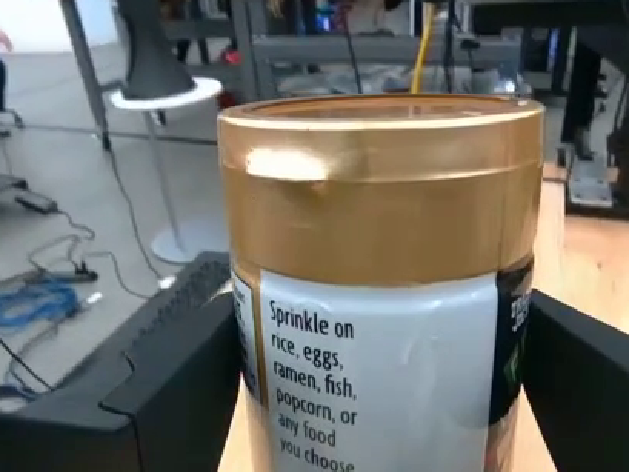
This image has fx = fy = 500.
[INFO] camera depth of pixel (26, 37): 4.55 m.
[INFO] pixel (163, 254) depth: 2.15 m.
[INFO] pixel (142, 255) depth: 2.16 m.
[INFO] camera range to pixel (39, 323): 1.81 m.
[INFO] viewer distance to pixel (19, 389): 1.52 m.
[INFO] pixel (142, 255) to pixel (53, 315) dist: 0.44 m.
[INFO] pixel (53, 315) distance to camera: 1.84 m.
